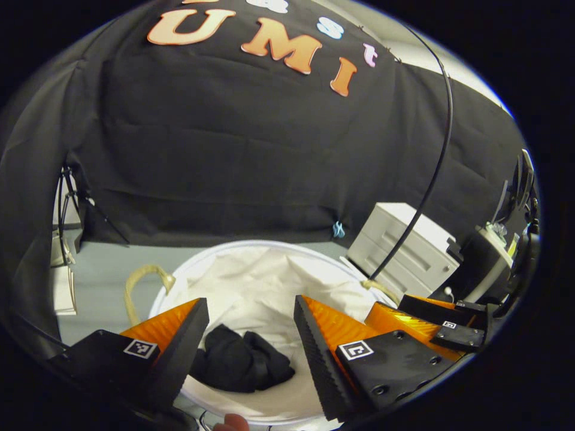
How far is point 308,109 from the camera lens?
75.3 centimetres

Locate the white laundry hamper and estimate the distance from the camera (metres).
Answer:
(326, 269), 0.373 metres

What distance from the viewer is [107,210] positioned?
23.22 inches

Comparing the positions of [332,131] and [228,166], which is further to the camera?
[332,131]

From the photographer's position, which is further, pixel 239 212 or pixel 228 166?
pixel 239 212

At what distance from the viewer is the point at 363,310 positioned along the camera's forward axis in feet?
1.014

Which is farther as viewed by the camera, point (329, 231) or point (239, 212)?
point (329, 231)

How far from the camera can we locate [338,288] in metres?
0.357

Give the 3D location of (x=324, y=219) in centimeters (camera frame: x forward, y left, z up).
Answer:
(122.3, -24.0, -2.8)

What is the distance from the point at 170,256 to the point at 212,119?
2.348 ft

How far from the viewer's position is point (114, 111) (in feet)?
1.238

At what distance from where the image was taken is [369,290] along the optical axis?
1.084ft

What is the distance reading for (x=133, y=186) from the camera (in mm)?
596

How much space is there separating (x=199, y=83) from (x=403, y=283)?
103.0cm

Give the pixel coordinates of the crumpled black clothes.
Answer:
(238, 366)

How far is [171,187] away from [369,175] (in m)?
1.180

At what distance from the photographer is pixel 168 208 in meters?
0.726

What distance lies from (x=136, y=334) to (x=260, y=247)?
0.285 meters

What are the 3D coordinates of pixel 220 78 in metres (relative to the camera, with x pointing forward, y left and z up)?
(0.495, 0.210, 0.571)
